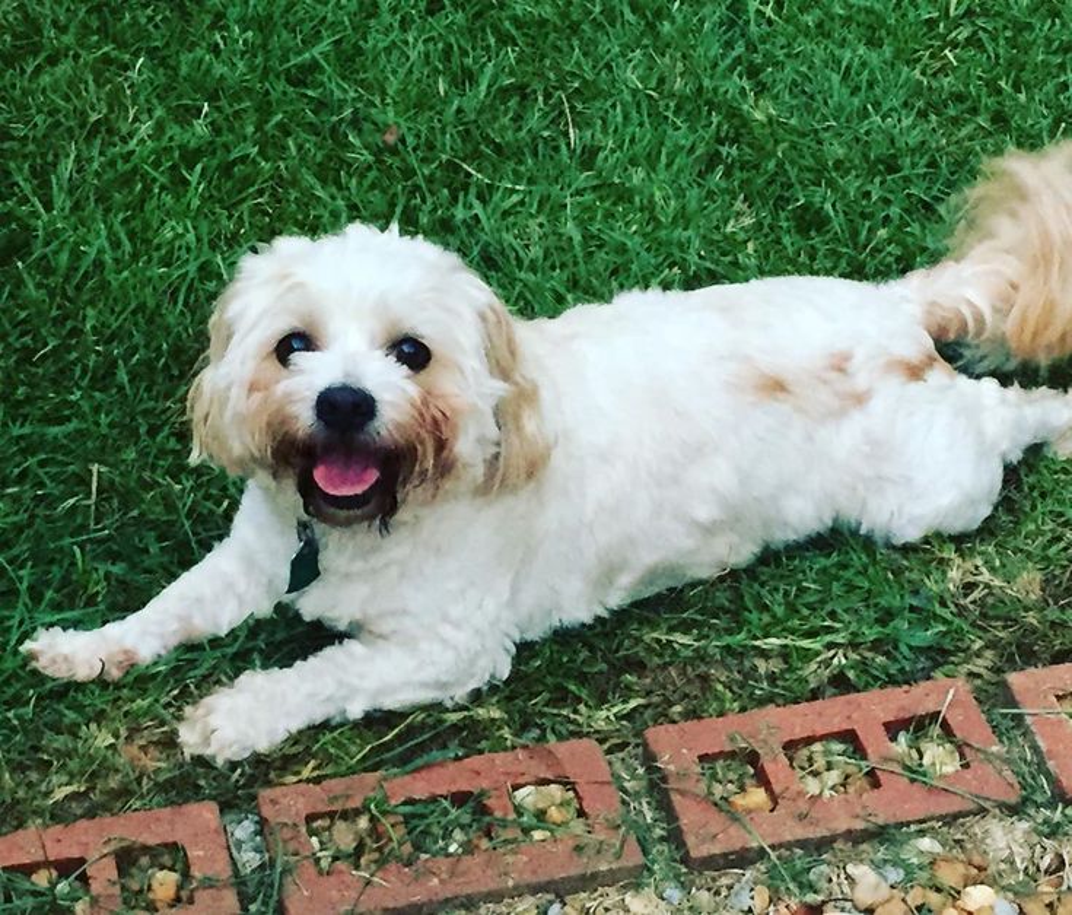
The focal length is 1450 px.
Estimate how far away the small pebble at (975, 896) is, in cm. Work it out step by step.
Edges: (957, 903), (996, 893)
Actual size: about 7.2 cm
Size in the image = sqrt((996 - 957)^2 + (903 - 893)^2) = 40 px
Distance = focal length * actual size / size in the image = 1450 * 7.2 / 40 = 261.0 cm
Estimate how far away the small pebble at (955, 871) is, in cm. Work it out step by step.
Edges: (931, 868), (976, 878)
Actual size: about 8.4 cm
Size in the image = sqrt((976 - 931)^2 + (878 - 868)^2) = 46 px
Distance = focal length * actual size / size in the image = 1450 * 8.4 / 46 = 264.8 cm
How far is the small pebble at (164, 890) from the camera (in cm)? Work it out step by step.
Edges: (164, 869), (164, 910)
Actual size: about 7.0 cm
Size in the image = 910 - 869 = 41 px
Distance = focal length * actual size / size in the image = 1450 * 7.0 / 41 = 247.6 cm
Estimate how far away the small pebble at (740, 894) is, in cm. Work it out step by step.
Edges: (743, 878), (743, 912)
Actual size: about 6.2 cm
Size in the image = 912 - 878 = 34 px
Distance = focal length * actual size / size in the image = 1450 * 6.2 / 34 = 264.4 cm
